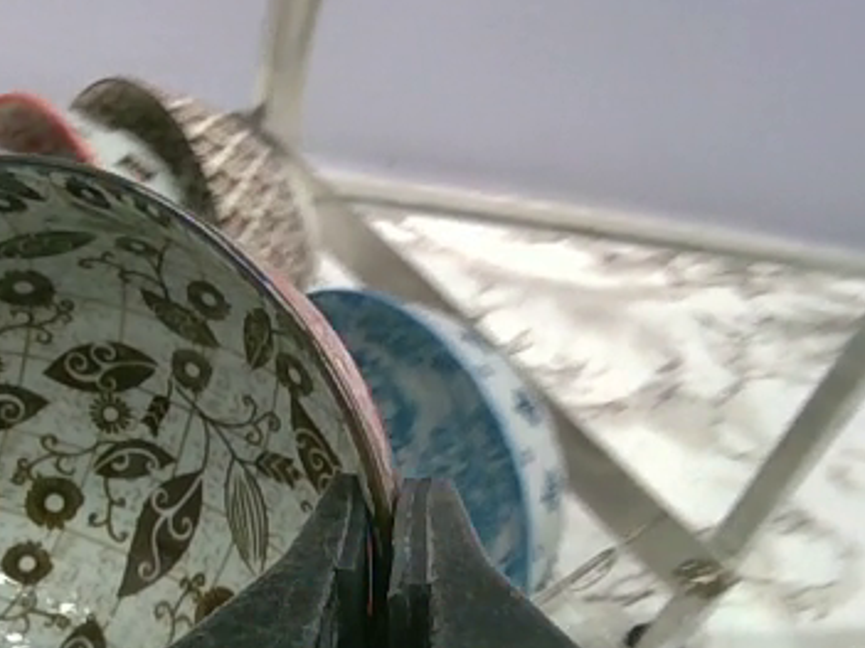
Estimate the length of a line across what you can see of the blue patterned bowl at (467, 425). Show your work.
Physical size: about 8.8 cm
Opposite edges: (326, 290), (561, 525)
Apparent size = sqrt((561 - 326)^2 + (525 - 290)^2) = 332 px
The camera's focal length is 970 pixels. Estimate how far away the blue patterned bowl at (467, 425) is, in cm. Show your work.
Depth = focal length * physical size / apparent size = 970 * 8.8 / 332 = 25.7 cm
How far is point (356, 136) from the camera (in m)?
0.538
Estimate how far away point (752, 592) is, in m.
0.398
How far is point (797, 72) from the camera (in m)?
0.533
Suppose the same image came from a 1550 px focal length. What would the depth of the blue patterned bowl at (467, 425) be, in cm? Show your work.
Depth = focal length * physical size / apparent size = 1550 * 8.8 / 332 = 41.1 cm
